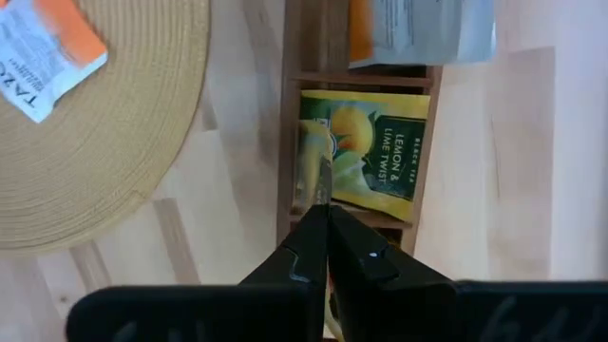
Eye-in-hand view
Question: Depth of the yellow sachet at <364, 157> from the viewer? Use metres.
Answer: The depth is 0.17 m.

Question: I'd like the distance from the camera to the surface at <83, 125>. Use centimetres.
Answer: About 21 cm from the camera.

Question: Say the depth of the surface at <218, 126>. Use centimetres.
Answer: Its depth is about 21 cm.

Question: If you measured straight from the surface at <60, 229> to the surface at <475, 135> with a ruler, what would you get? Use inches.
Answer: Around 12 in, point to point.

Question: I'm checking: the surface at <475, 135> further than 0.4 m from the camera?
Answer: nope

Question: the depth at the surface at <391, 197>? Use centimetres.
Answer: About 17 cm.

